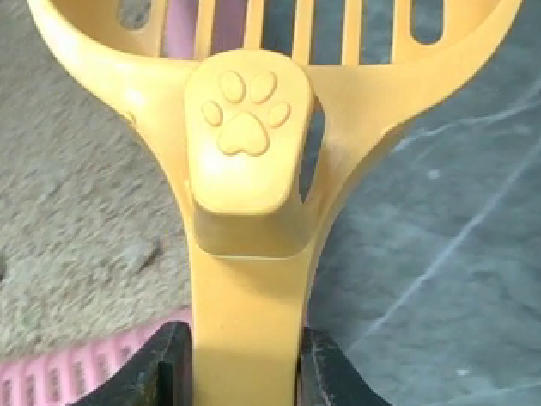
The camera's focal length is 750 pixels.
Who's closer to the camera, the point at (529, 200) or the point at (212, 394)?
the point at (212, 394)
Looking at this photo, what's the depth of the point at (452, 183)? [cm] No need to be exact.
roughly 41cm
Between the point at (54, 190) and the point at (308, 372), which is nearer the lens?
the point at (308, 372)
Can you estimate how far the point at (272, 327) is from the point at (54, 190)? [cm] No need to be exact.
roughly 33cm
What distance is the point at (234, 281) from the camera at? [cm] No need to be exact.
roughly 13cm
